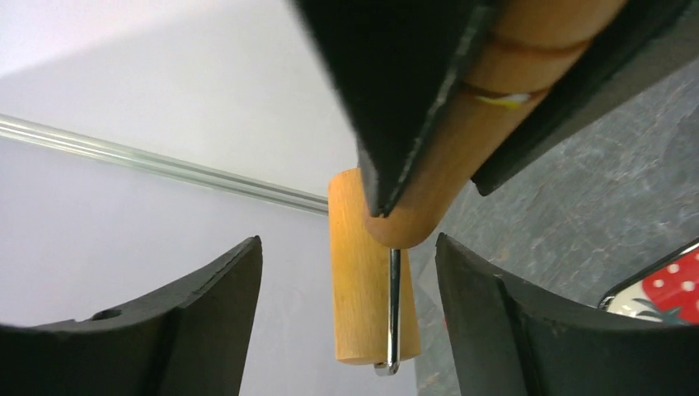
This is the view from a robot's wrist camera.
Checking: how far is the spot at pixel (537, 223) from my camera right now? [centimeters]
approximately 44.1 cm
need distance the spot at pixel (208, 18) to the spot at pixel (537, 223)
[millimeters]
approximately 533 mm
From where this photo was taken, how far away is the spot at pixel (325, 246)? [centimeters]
approximately 77.3 cm
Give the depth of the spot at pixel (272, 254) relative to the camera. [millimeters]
approximately 715 mm
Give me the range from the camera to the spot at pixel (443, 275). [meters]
approximately 0.136 m
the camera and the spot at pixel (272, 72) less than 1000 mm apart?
yes
